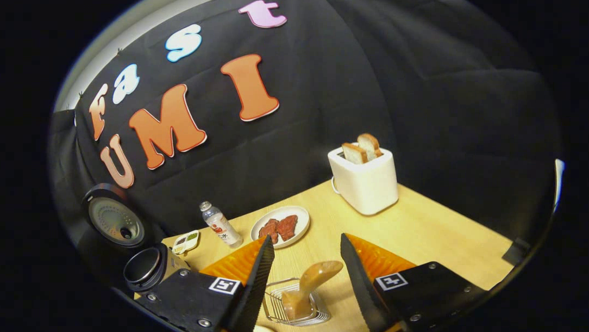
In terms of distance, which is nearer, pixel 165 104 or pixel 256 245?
pixel 256 245

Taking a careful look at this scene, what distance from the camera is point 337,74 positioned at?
2.084 feet

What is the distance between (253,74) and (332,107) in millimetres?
363

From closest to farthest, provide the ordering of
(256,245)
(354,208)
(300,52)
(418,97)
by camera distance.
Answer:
(256,245), (354,208), (418,97), (300,52)

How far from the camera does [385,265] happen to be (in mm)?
79

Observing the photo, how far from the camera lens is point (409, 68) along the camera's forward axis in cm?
46.3

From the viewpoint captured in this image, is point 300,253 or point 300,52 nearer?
point 300,253

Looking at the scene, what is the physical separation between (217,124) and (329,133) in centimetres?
46.7

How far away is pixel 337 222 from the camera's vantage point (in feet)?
1.484

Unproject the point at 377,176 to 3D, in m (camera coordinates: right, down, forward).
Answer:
(0.189, 0.029, 0.362)

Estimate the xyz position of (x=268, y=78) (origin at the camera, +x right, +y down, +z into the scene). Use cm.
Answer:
(-10.9, -39.1, 59.9)

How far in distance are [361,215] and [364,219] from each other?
24 millimetres

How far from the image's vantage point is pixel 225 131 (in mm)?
635

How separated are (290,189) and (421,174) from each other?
62.2cm

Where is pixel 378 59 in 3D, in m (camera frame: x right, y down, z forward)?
(0.371, -0.539, 0.563)

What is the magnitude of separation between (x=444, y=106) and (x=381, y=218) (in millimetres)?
509

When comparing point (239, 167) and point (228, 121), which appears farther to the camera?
point (239, 167)

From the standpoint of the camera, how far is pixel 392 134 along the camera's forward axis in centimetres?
76.6

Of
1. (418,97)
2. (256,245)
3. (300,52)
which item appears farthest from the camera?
(300,52)

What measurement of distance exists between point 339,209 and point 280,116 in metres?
0.450

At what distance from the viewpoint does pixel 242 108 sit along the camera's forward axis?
0.620 meters

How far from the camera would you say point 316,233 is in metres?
0.447

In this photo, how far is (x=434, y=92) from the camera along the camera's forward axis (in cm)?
42.5
